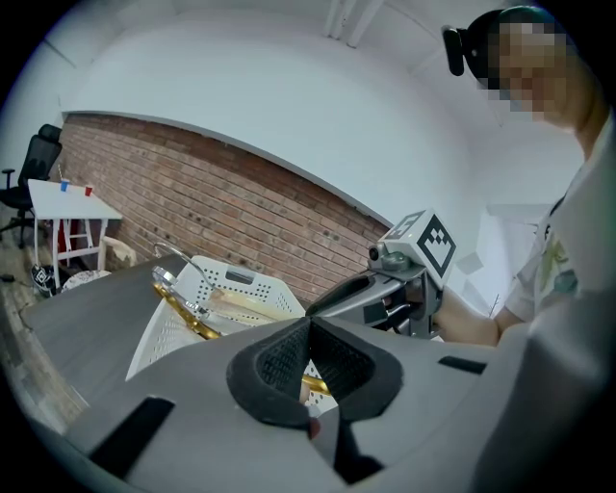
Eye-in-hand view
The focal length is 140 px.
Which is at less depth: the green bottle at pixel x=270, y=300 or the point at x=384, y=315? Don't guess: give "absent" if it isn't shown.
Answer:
absent
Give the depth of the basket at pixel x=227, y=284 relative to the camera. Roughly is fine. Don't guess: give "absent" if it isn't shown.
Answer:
about 0.36 metres
